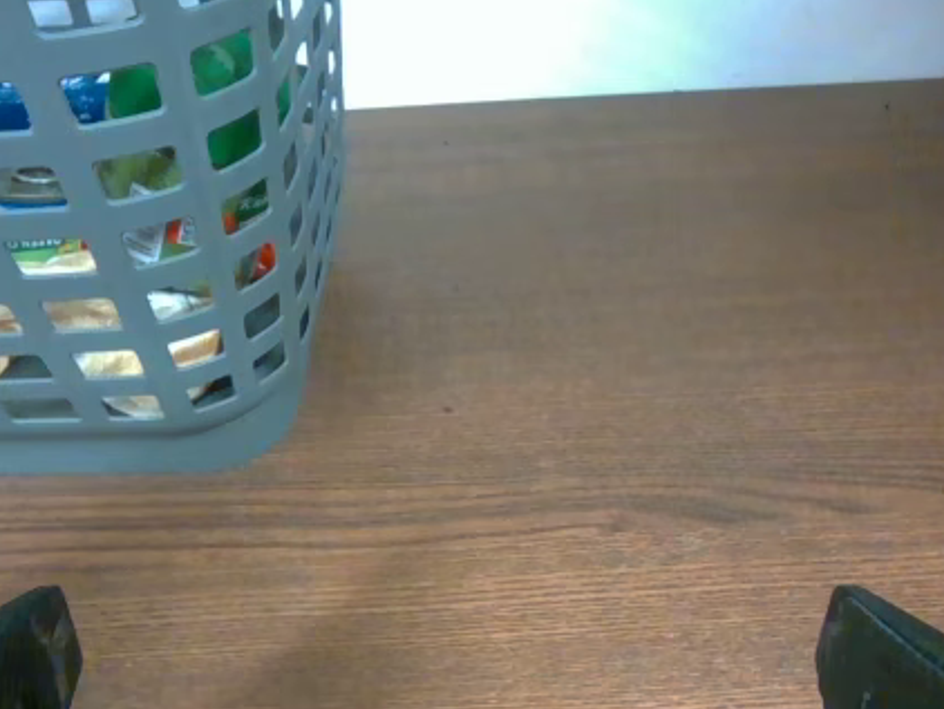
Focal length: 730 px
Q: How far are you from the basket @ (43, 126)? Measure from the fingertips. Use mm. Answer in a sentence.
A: Distance is 162 mm.
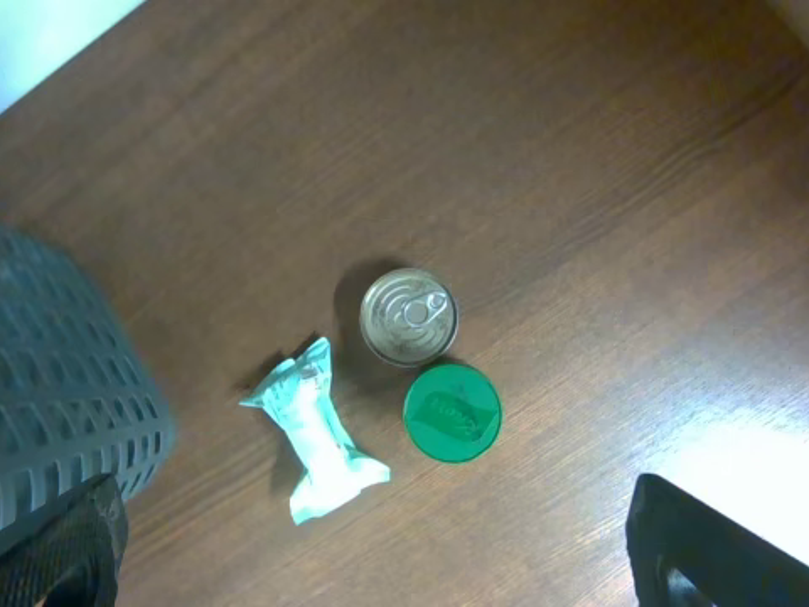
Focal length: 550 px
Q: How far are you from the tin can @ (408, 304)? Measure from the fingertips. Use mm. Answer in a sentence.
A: Distance is 333 mm.
